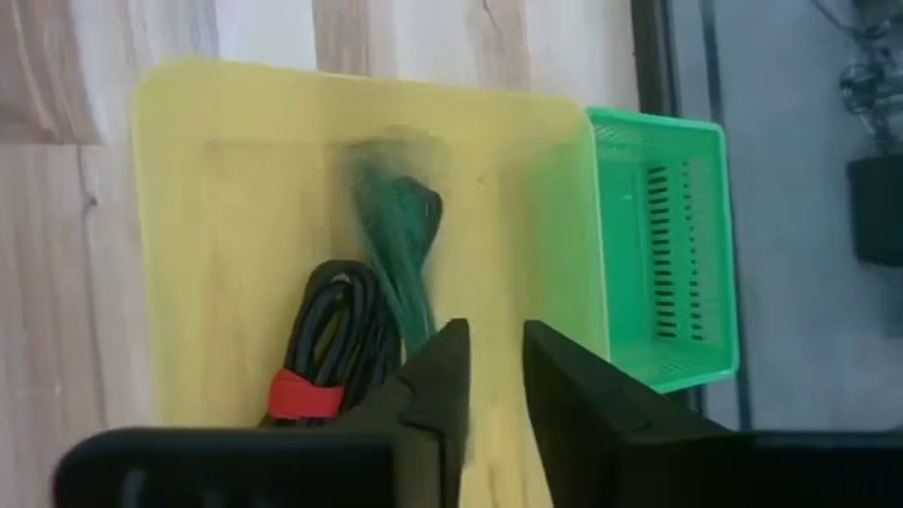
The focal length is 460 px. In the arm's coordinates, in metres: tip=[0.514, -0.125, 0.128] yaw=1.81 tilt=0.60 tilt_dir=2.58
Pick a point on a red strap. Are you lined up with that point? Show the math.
Red strap: pixel (299, 400)
Going straight down, the gripper lands at: (366, 308)
Gap right in the picture ~ -0.030 m
Gap up in the picture ~ -0.038 m
Picture right, in the arm's axes = (cos(yaw), sin(yaw)) = (cos(1.81), sin(1.81)) = (-0.237, 0.972)
Picture up, in the arm's axes = (-sin(yaw), cos(yaw)) = (-0.972, -0.237)
Move = gap right * picture right + gap up * picture up = -0.030 * (-0.237, 0.972) + (-0.038) * (-0.972, -0.237) = (0.044, -0.020) m
Target = tip + move = (0.514, -0.125) + (0.044, -0.020) = (0.558, -0.145) m
Distance to move = sqrt(0.044**2 + (-0.020)**2) = 0.048 m
Lined up (within 0.02 m)? 0.048 >= 0.02, so no
